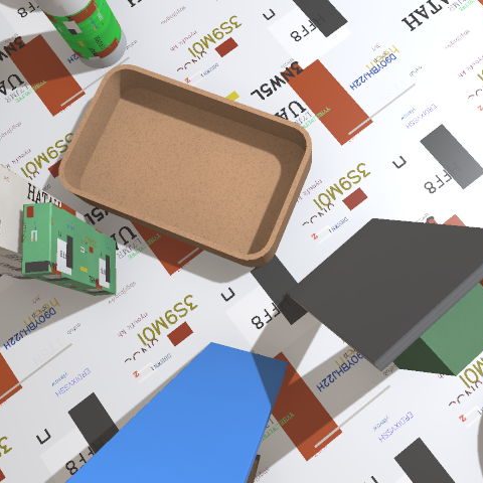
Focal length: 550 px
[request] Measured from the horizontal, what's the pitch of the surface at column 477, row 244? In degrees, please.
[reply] 69
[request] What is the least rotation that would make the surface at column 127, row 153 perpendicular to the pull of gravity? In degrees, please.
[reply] 0
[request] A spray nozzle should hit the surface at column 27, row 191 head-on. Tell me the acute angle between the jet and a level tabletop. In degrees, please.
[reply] 0
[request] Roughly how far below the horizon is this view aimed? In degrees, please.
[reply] 76
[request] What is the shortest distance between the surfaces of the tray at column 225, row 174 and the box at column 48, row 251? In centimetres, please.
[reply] 2
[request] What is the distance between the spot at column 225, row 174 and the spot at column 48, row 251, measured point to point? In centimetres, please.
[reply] 17
